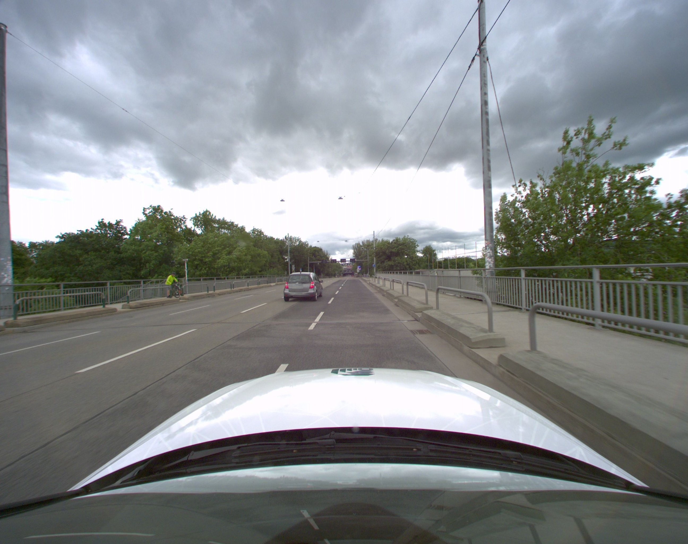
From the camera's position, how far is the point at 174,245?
41.1 m

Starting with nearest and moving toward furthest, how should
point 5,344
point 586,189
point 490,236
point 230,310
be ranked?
point 5,344, point 586,189, point 230,310, point 490,236

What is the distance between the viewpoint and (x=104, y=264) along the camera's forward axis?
3635 centimetres

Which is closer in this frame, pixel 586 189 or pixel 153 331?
pixel 153 331

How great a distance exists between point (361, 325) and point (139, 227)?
148 ft

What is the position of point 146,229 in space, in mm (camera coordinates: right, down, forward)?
(-30877, -6164, 39303)

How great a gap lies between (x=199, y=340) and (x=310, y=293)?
7.10m

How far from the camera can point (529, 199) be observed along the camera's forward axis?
428 inches

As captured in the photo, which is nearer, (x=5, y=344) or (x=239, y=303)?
(x=5, y=344)

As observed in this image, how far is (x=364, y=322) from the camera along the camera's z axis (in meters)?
7.94

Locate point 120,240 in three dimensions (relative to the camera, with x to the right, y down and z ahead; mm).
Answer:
(-37219, -4810, 41972)

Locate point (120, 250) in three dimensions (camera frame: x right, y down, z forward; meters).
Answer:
(-35.54, -3.11, 40.01)

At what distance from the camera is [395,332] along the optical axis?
21.3 feet

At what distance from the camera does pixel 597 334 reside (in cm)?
491

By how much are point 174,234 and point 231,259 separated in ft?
51.0

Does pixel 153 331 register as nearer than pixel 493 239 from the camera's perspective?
Yes

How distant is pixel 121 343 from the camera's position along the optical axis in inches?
229

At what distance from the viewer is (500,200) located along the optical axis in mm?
11252

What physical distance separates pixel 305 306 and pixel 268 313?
7.53 feet

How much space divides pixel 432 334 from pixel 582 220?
7.84 metres

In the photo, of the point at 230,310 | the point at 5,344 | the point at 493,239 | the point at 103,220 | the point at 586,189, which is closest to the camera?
the point at 5,344

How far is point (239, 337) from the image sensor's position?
6.17 m

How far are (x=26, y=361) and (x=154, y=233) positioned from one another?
41869 mm
